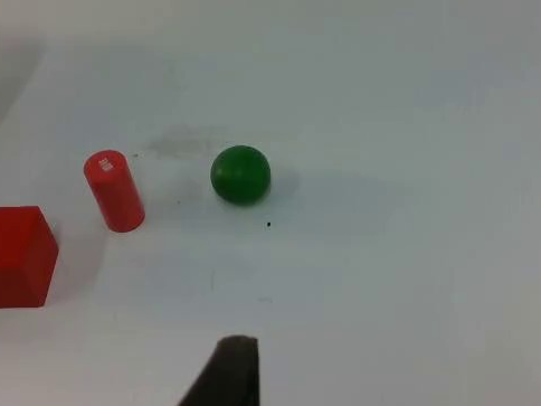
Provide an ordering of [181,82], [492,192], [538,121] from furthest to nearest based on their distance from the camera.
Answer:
[181,82]
[538,121]
[492,192]

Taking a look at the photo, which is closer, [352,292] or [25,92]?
[352,292]

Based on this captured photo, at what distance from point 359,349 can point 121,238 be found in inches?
7.47

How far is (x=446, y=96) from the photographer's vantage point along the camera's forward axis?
0.58 meters

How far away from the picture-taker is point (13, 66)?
0.63 m

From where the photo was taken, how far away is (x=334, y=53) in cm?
62.2

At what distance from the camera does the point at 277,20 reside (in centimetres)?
65.9

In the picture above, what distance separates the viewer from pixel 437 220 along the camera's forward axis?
49.1 cm

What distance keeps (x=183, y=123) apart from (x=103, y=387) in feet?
0.77

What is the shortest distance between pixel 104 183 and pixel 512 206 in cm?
29.0

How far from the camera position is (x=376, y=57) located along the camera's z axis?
2.018 feet

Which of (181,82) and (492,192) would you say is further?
(181,82)

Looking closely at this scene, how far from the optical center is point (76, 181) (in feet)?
1.76

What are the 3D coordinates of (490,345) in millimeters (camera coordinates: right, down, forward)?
(137, 89, 424)

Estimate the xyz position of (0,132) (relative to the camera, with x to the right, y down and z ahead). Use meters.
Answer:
(-0.224, -0.059, 0.576)

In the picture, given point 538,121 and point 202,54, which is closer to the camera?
point 538,121

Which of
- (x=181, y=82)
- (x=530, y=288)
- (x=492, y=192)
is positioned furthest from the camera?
(x=181, y=82)

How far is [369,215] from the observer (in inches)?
19.58

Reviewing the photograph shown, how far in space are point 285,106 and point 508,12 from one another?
0.24 meters

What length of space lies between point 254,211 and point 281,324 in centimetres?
9.8

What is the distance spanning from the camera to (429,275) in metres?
0.46

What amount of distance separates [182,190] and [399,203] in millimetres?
165

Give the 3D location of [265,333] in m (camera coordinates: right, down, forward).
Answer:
(-0.003, 0.084, 0.440)
